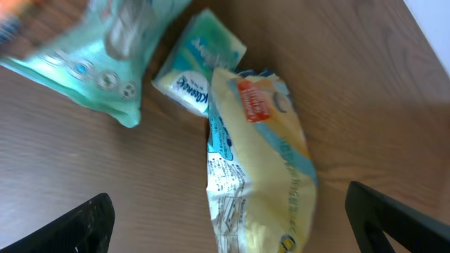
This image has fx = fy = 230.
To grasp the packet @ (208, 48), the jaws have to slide left.
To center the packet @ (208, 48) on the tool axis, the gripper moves 1.2 centimetres to the left and 5.1 centimetres up.
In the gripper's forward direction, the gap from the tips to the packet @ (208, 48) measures 11.6 centimetres.
